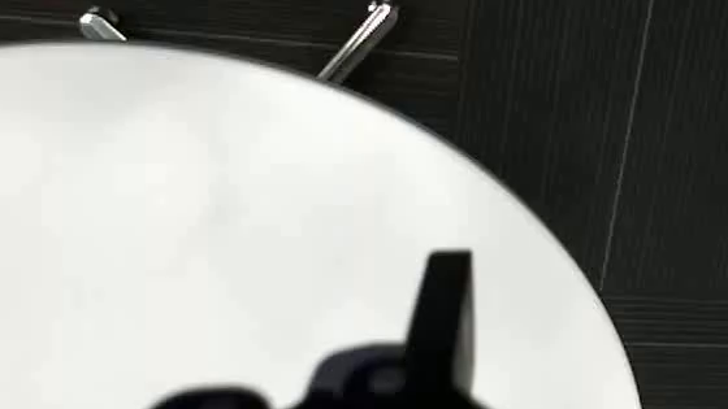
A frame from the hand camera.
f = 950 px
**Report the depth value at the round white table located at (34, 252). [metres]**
I'd estimate 0.52 m.

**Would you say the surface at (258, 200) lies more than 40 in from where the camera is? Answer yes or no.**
no

